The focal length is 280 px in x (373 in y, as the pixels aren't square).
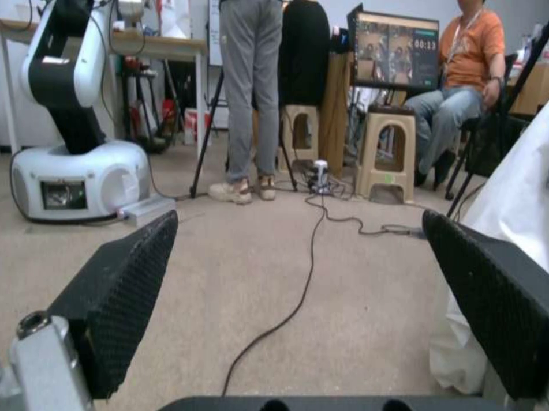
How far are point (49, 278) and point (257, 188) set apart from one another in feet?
3.299

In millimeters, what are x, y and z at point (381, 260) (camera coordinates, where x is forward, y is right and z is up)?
(1096, 419, -161)

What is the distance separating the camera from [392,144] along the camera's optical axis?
5.491ft

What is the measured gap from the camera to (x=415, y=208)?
1.583 meters

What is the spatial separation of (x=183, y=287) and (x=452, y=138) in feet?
5.281

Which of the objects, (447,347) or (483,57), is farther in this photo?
(483,57)

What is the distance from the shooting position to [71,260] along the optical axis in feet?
3.095

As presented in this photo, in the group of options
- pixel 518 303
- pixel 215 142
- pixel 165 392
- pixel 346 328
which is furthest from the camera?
pixel 215 142

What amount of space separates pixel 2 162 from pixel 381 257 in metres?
2.200

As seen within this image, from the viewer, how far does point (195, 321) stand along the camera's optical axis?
765mm

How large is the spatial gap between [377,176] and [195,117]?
4.856ft

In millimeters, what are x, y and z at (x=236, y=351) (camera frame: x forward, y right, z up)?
(692, -93, -270)

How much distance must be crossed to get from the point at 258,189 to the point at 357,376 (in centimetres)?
107.8

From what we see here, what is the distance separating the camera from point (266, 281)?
0.943 meters

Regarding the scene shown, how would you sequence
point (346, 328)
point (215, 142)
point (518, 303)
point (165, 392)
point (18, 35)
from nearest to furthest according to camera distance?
1. point (518, 303)
2. point (165, 392)
3. point (346, 328)
4. point (18, 35)
5. point (215, 142)

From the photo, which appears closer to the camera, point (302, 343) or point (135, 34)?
point (302, 343)

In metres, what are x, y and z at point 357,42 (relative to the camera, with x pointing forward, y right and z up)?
(1.547, 0.458, 0.677)

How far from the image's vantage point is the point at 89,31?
3.451 feet

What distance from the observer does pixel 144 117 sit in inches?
84.72

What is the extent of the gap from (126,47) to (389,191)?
65.24 inches

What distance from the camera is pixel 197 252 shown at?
1.061 meters

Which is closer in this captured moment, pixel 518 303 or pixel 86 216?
pixel 518 303

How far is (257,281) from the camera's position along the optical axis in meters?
0.940
